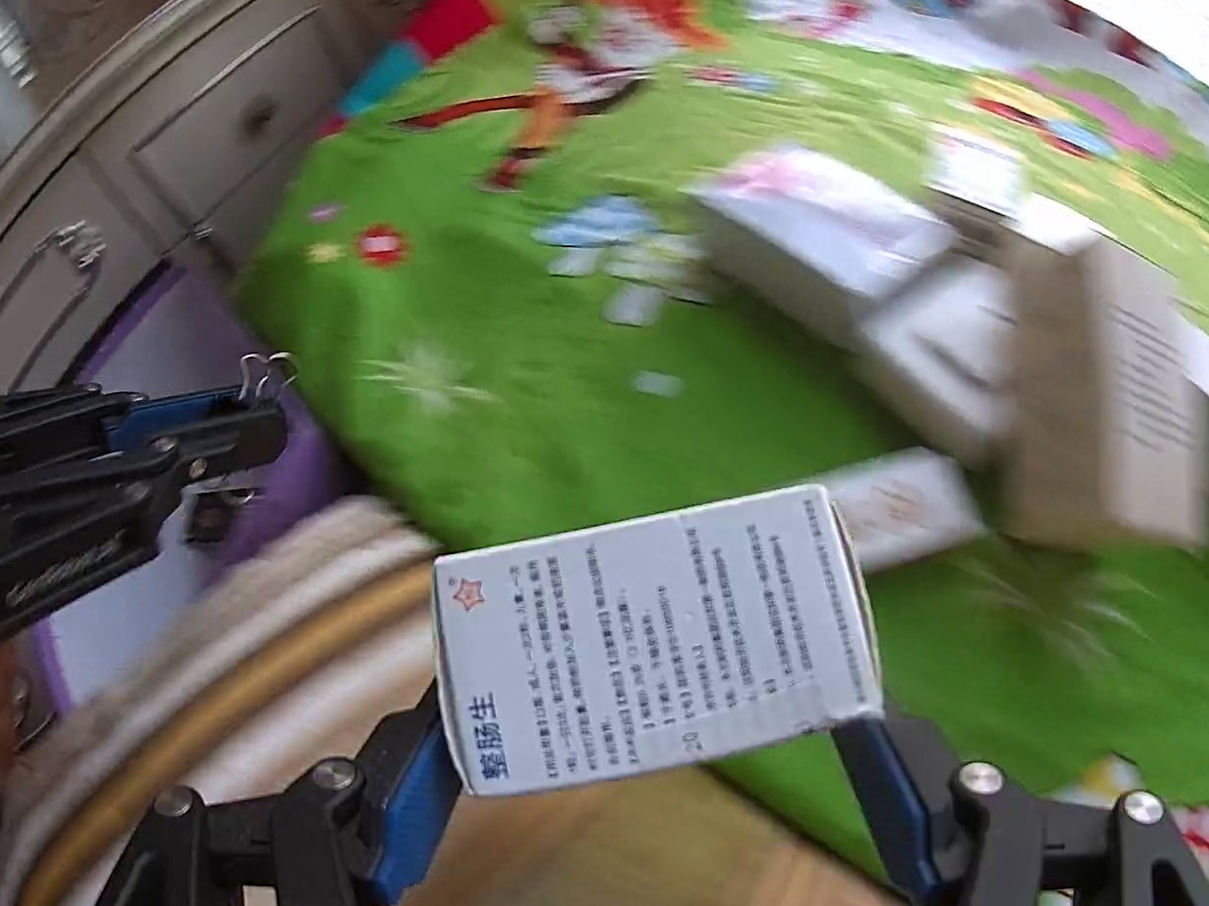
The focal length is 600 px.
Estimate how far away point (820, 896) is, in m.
0.14
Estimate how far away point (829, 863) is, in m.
0.15
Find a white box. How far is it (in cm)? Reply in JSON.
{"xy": [702, 632], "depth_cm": 8.8}
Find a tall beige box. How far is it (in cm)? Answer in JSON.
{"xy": [1109, 411], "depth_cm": 13.1}
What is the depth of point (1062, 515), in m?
0.15
